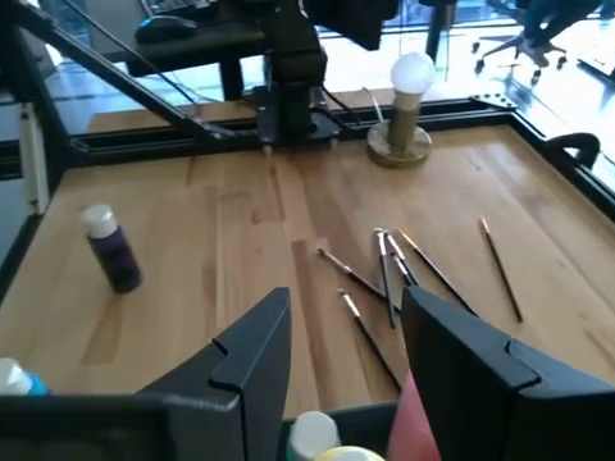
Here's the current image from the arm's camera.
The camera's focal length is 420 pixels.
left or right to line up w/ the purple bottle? Pretty sure it's left.
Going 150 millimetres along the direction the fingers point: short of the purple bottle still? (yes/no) yes
